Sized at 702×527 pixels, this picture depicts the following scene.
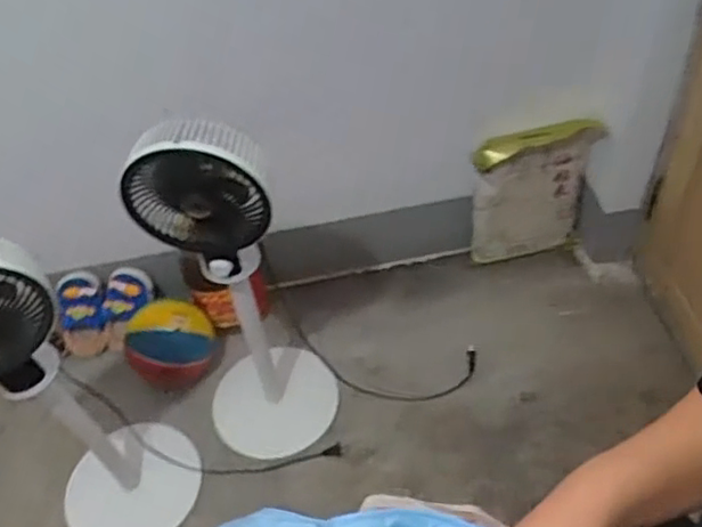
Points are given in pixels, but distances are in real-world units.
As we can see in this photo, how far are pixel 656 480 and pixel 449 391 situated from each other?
4.255 ft

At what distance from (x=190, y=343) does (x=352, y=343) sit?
38.9cm

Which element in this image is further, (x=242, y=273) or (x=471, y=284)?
(x=471, y=284)

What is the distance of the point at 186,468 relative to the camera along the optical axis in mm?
1570

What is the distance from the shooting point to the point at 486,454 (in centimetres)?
157.4

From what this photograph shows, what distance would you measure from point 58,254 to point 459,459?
1.23 metres

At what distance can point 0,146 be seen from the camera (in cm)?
167.0

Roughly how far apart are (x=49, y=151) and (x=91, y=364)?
1.742ft

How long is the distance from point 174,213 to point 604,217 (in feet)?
3.88

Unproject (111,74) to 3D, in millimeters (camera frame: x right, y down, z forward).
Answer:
(-488, -384, 1450)

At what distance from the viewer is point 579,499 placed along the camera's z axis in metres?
0.40

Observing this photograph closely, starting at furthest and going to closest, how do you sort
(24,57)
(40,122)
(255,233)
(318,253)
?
(318,253), (40,122), (24,57), (255,233)

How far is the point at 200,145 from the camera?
1007 millimetres

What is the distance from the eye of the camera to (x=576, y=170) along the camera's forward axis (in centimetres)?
178.1

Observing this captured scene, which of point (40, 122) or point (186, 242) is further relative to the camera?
point (40, 122)

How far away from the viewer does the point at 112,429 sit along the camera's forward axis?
1.56 m

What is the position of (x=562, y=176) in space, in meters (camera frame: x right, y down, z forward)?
(0.534, -0.220, 1.769)

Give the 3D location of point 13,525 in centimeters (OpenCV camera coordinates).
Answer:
(-68.0, 52.7, 144.0)

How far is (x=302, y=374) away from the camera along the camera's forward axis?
1683 millimetres

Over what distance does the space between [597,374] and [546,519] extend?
53.22 inches

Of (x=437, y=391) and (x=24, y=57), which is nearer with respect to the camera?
(x=24, y=57)

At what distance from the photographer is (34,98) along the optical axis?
1.56 meters

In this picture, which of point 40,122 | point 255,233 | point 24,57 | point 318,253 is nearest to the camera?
point 255,233
